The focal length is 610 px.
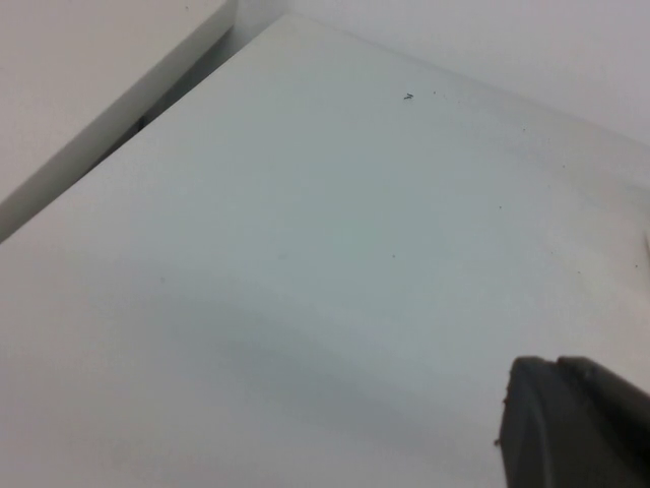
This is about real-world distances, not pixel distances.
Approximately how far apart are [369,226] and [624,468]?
323 millimetres

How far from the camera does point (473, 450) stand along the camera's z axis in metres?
0.268

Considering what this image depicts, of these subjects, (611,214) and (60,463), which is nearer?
(60,463)

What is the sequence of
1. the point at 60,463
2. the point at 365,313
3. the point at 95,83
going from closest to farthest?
the point at 60,463 < the point at 365,313 < the point at 95,83

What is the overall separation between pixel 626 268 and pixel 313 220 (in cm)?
20.5

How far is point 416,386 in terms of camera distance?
0.957 ft

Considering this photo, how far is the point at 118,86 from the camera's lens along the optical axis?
1.483ft

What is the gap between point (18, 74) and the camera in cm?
44.2

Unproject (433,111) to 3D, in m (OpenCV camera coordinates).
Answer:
(0.101, -0.124, 0.544)

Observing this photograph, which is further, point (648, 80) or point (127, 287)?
point (648, 80)

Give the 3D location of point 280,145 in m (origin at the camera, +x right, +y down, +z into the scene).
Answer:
(-0.028, -0.078, 0.452)

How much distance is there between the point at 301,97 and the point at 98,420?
1.114ft

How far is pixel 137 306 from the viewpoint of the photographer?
30.7 cm

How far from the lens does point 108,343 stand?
28.5 centimetres

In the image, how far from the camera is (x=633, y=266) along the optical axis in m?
0.407

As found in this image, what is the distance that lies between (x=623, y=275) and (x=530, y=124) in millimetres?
208

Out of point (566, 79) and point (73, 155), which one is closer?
point (73, 155)

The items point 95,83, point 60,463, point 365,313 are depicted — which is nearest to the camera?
point 60,463

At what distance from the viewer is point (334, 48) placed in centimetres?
61.1

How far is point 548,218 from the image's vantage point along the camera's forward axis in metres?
0.436

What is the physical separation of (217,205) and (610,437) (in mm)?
324

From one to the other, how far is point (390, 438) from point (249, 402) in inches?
2.51

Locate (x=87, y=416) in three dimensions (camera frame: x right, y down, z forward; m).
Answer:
(-0.094, 0.067, 0.253)
